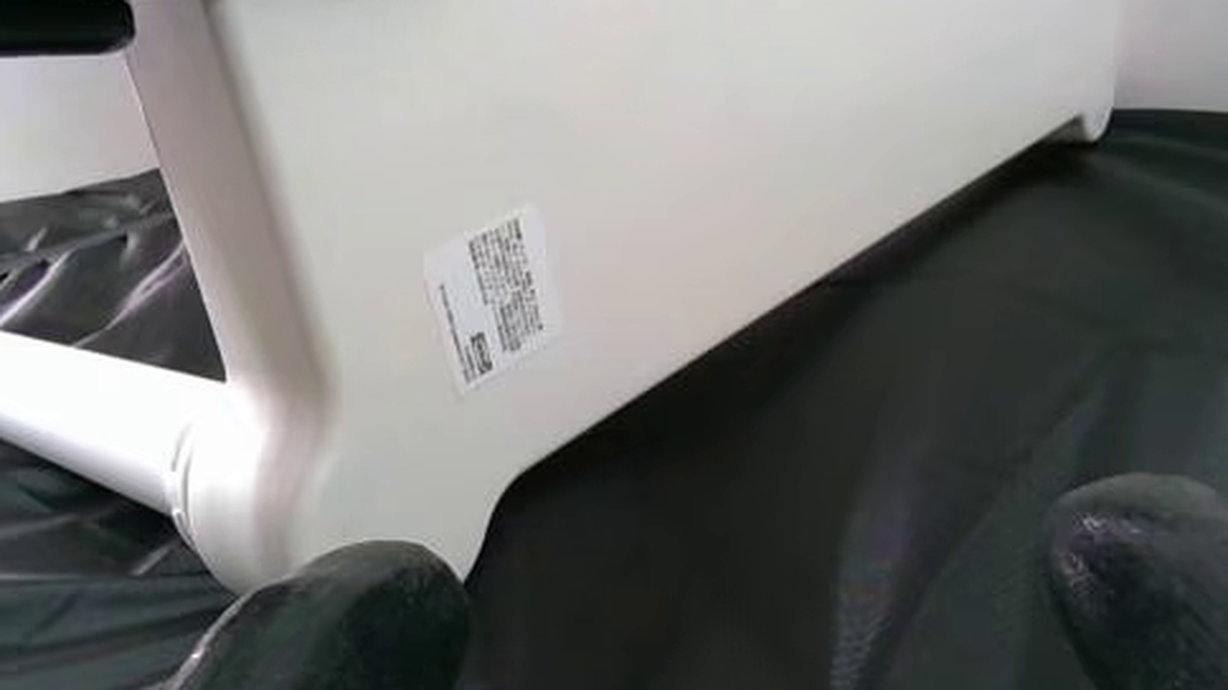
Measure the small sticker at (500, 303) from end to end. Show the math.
Physical size ≈ 2.9 cm
Edges: (478, 233), (518, 361)
Apparent size = √((518 − 478)² + (361 − 233)²) = 134 px
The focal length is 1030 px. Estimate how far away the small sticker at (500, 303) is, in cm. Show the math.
Depth = focal length × physical size / apparent size = 1030 × 2.9 / 134 = 22.3 cm
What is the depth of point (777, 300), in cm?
28.7
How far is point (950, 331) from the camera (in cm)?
30.1
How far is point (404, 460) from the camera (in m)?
0.208
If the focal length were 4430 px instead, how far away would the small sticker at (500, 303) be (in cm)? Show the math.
Depth = focal length × physical size / apparent size = 4430 × 2.9 / 134 = 95.9 cm
